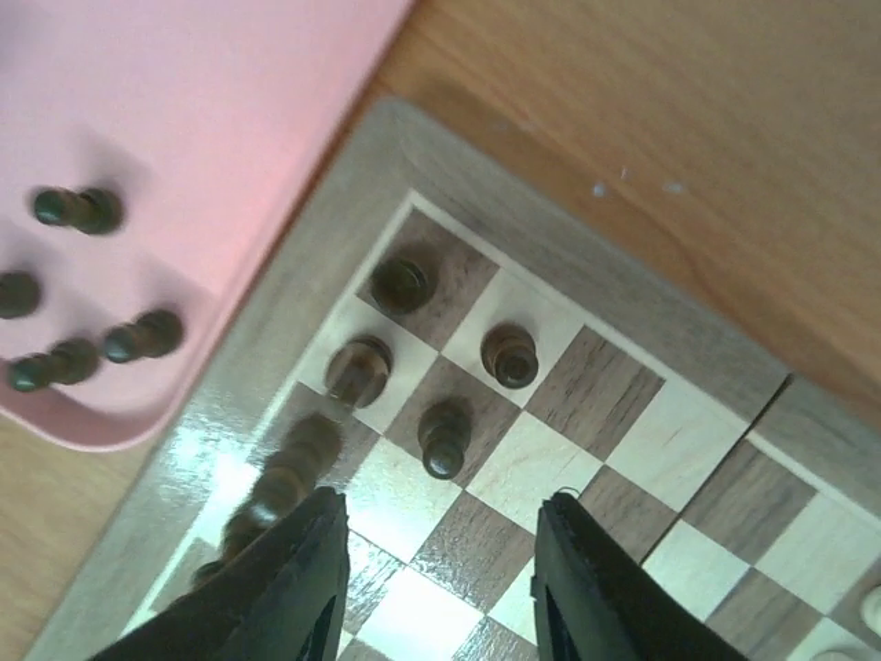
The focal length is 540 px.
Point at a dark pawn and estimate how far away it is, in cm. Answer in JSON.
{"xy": [19, 289], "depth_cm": 17.3}
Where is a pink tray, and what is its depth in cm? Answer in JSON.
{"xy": [200, 106], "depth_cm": 17.0}
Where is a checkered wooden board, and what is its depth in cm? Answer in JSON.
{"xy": [768, 558], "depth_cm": 16.5}
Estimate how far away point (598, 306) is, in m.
0.15
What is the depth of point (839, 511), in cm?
16.2
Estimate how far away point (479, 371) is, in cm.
15.8
